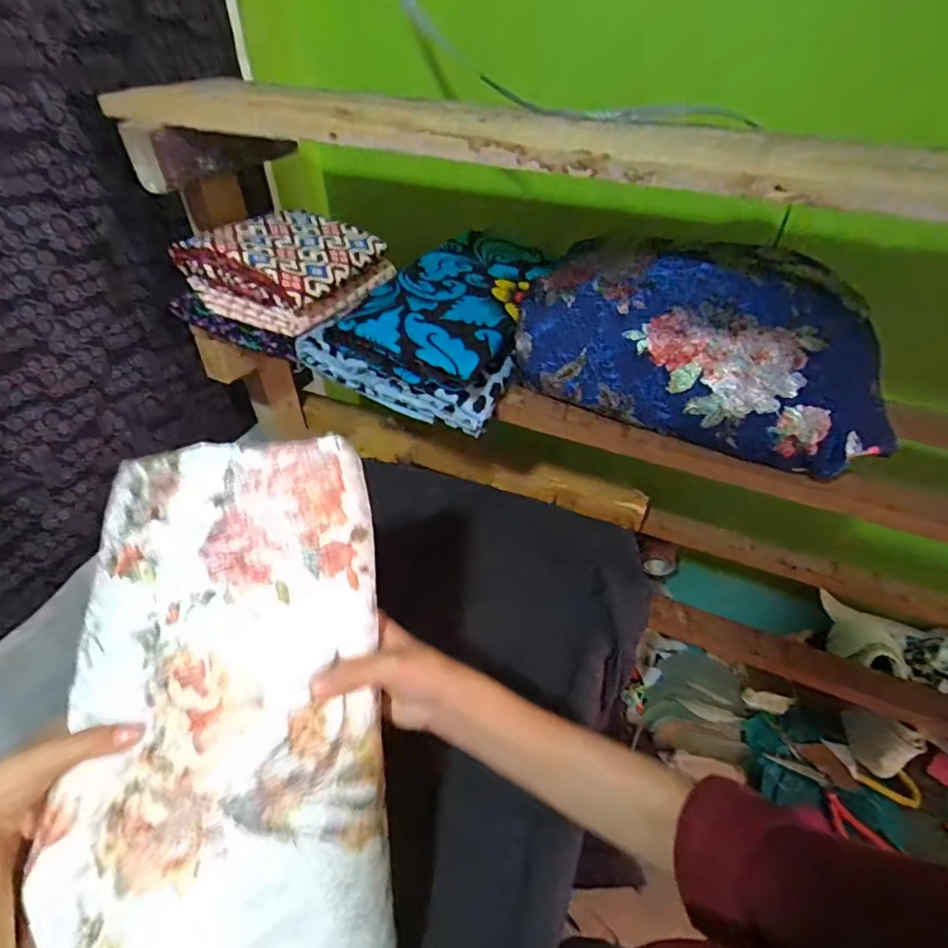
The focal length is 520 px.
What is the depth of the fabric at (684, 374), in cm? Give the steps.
Edge pixels: (518, 321), (897, 440)
Physical span ≈ 35.7 cm
Span in the image = √((897 − 518)² + (440 − 321)²) = 397 px
Depth = focal length × physical span / span in the image = 520 × 35.7 / 397 = 46.8 cm
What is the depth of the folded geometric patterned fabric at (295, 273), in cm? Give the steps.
Edge pixels: (202, 302), (379, 238)
Physical span ≈ 21.3 cm
Span in the image = √((379 − 202)² + (302 − 238)²) = 188 px
Depth = focal length × physical span / span in the image = 520 × 21.3 / 188 = 58.9 cm
